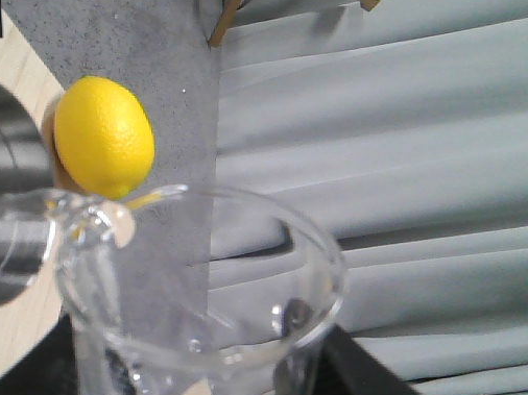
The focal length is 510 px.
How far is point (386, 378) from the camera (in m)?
0.08
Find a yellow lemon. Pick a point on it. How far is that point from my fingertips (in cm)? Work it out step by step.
Where the fingertips would meet: pixel (200, 337), depth: about 11.7 cm
Yellow lemon: pixel (104, 140), depth: about 32.4 cm
Ahead = object depth - fingertip depth = 32.4 - 11.7 = 20.7 cm
Right of the fingertips: about -6.0 cm
Down from the fingertips: about -6.9 cm
Total distance = sqrt(ahead^2 + right^2 + down^2) = sqrt(20.7^2 + (-6.0)^2 + (-6.9)^2) = 22.6 cm
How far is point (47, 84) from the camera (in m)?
0.36
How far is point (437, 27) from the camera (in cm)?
79.0
